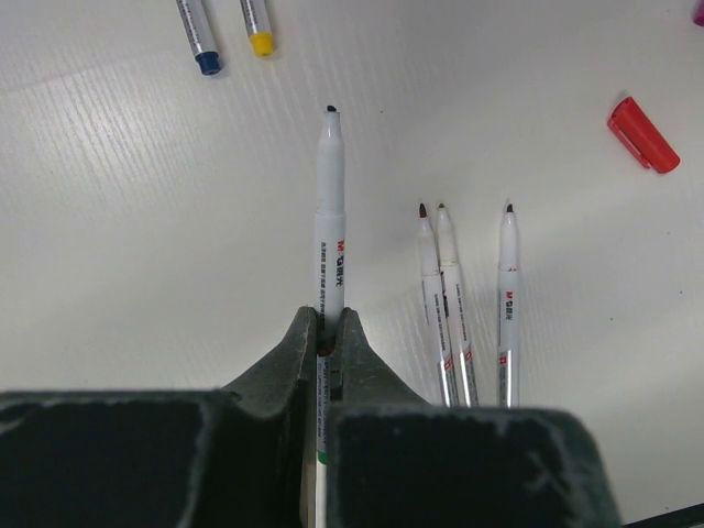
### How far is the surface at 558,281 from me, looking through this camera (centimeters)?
Roughly 22.6 centimeters.

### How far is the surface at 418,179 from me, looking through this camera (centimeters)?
Roughly 21.3 centimeters.

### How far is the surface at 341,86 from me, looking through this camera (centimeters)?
Roughly 20.3 centimeters.

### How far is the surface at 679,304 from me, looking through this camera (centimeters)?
Roughly 23.1 centimeters.

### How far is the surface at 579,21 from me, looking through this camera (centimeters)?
Roughly 20.2 centimeters.

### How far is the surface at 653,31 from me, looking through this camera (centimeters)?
Roughly 20.4 centimeters.

